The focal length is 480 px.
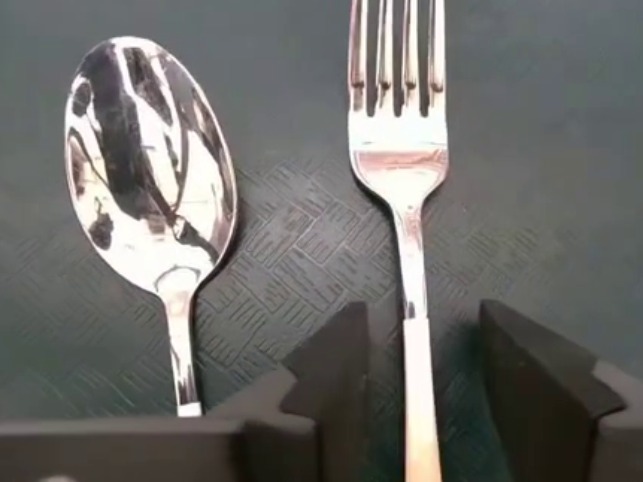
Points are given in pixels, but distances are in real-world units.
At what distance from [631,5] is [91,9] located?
170mm

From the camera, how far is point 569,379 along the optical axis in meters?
0.065

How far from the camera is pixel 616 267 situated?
12.6cm

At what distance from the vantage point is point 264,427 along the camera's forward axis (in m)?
0.040

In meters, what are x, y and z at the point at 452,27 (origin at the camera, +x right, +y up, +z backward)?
(0.041, 0.066, -0.145)

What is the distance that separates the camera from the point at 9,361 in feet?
0.396

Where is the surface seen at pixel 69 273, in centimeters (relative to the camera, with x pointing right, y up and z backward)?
(-6.1, -0.8, -12.6)

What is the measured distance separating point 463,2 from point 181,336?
5.06 inches

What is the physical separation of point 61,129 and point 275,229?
0.062m

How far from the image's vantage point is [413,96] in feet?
0.423

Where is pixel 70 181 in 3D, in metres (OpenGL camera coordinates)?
(-0.058, 0.014, -0.120)

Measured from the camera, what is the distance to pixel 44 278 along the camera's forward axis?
0.126 meters

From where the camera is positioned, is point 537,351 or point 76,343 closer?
point 537,351

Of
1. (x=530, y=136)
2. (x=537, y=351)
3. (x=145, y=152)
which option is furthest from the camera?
(x=530, y=136)

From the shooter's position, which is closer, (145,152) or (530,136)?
(145,152)

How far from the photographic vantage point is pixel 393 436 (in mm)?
111

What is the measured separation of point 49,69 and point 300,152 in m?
0.072

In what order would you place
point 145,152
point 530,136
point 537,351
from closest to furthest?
point 537,351
point 145,152
point 530,136

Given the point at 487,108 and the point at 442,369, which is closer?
the point at 442,369

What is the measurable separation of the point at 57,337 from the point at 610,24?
0.186 m

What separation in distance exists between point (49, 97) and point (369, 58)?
0.087 meters

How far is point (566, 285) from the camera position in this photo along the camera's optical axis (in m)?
0.124

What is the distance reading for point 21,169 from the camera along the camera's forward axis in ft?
0.436
